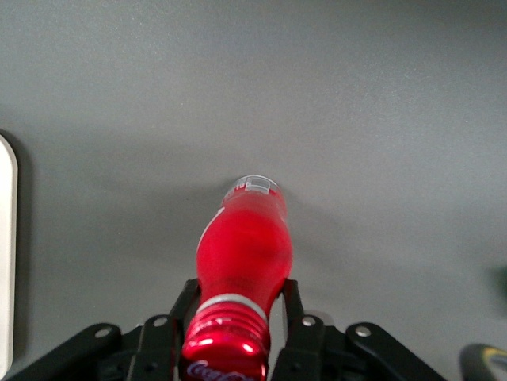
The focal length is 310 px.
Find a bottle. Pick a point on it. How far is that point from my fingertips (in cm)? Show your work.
Where the fingertips would meet: at (237, 296), depth ≈ 15.5 cm
Bottle: at (245, 246), depth ≈ 13.9 cm
Ahead = object depth - fingertip depth = 13.9 - 15.5 = -1.6 cm
Right of the fingertips ≈ 0.5 cm
Down from the fingertips ≈ -2.8 cm
Straight-line distance = √(ahead² + right² + down²) = √((-1.6)² + 0.5² + (-2.8)²) = 3.3 cm
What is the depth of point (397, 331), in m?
0.30
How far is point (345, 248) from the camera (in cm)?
27.9
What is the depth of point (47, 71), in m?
0.24
